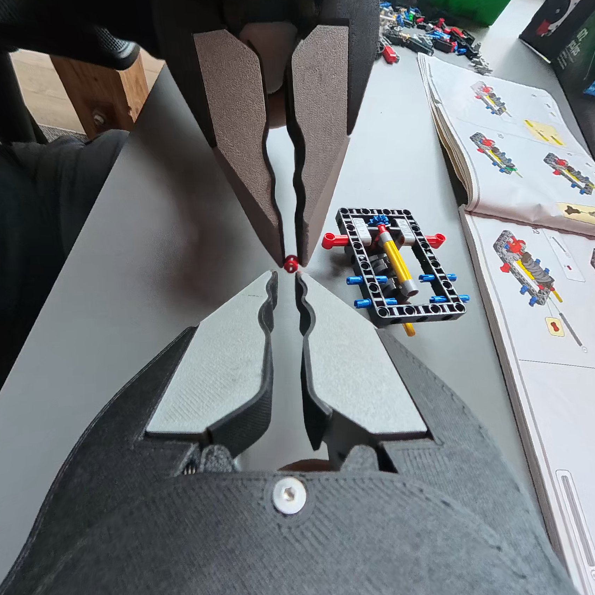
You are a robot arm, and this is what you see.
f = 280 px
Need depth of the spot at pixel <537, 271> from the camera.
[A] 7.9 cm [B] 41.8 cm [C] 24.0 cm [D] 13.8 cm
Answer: [C] 24.0 cm
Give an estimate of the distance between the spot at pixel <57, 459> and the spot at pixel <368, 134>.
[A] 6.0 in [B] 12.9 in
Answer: [B] 12.9 in
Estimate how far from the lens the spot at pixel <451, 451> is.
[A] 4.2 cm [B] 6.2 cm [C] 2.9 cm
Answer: [B] 6.2 cm
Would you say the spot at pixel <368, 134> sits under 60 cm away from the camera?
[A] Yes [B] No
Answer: [A] Yes
